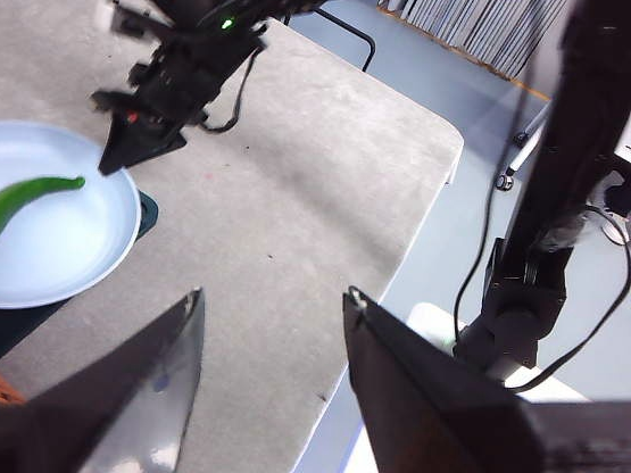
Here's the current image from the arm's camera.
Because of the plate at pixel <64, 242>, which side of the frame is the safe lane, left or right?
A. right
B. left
A.

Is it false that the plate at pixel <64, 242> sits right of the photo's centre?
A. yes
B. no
A.

